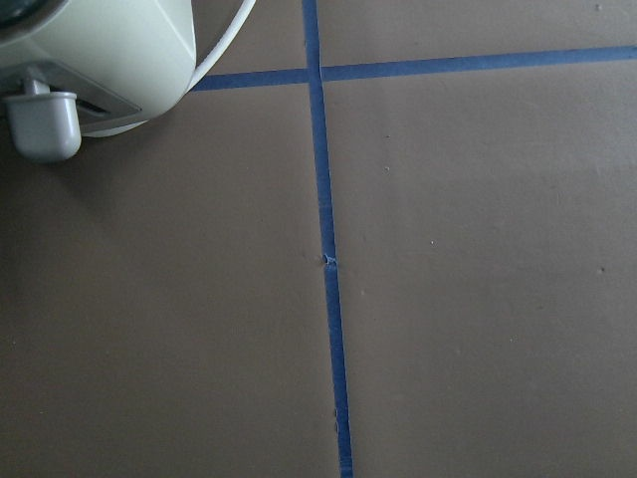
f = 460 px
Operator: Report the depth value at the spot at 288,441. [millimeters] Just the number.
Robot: 353
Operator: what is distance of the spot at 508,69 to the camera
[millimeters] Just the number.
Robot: 330
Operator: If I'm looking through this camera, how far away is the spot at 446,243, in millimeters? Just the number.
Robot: 342
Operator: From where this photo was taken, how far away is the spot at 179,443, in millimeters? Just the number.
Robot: 350
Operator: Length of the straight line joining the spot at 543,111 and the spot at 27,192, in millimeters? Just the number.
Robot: 373
